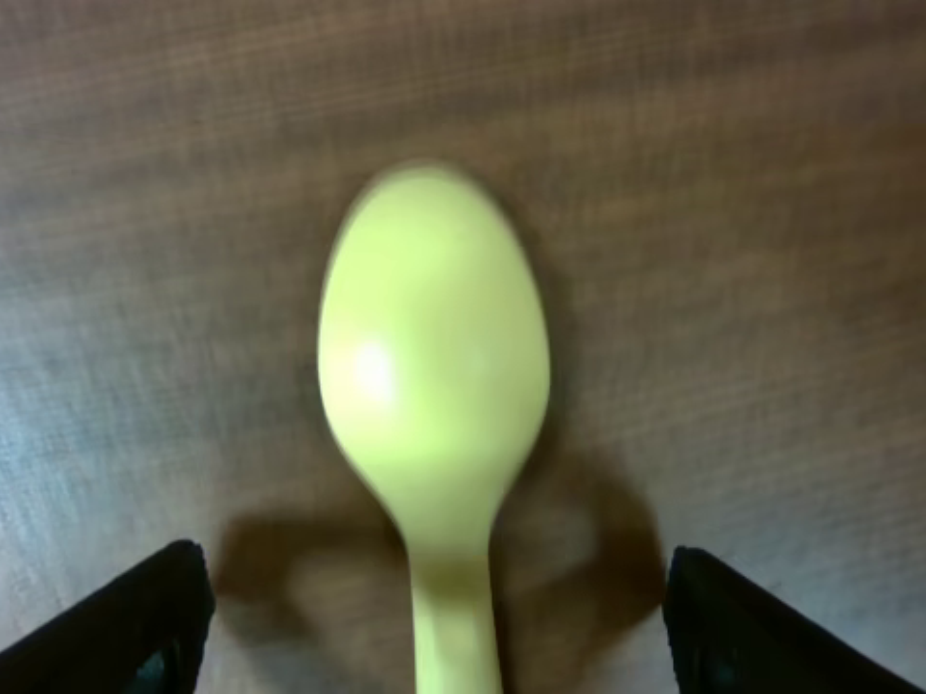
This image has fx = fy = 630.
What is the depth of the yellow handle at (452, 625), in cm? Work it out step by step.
True size ≈ 1.2 cm
Endpoints: (415, 627), (492, 623)
Size in pixels = √((492 - 415)² + (627 - 623)²) = 77 px
Distance = focal length · true size / size in pixels = 630 · 1.2 / 77 = 9.8 cm
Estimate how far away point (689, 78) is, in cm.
10.0
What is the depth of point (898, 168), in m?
0.101
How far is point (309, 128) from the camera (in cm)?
10.0
